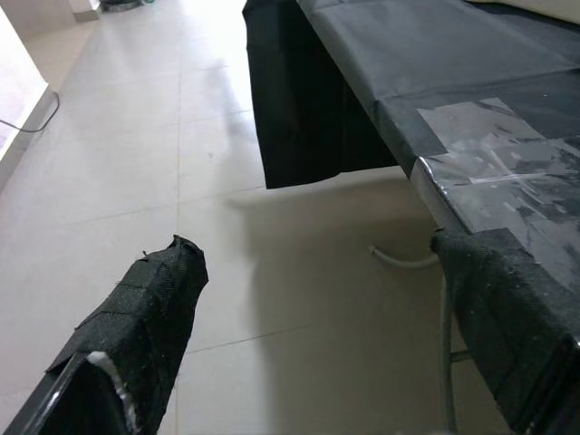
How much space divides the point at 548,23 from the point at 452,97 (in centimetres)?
16.7

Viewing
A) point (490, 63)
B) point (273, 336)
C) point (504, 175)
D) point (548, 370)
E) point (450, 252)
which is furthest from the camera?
point (273, 336)

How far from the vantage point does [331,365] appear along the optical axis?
2.701 feet

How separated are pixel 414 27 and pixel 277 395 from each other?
73.8 centimetres

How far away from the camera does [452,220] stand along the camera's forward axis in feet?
0.579

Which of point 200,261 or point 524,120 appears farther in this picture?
point 524,120

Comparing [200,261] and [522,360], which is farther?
[200,261]

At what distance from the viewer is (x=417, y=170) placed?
0.206m

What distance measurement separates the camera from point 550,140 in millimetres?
203

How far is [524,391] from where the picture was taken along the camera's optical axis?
66 mm

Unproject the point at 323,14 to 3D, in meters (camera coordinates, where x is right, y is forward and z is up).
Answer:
(0.034, 0.385, 0.215)

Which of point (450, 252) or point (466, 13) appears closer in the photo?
point (450, 252)

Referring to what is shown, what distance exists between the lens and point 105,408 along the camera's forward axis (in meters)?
0.061

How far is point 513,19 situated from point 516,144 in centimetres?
20.6

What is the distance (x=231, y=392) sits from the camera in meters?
0.804

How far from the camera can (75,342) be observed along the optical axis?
2.39 inches

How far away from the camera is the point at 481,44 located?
30.0cm

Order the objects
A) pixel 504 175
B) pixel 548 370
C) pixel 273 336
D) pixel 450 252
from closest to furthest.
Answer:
pixel 548 370 < pixel 450 252 < pixel 504 175 < pixel 273 336

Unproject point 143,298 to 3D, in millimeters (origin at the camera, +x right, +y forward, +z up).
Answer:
(-28, 70, -15)

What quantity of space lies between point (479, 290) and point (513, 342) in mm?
13

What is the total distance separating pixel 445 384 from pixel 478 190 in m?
0.629

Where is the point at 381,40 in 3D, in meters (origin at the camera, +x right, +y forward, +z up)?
(0.079, 0.322, 0.157)

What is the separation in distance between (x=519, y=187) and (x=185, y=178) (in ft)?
4.201
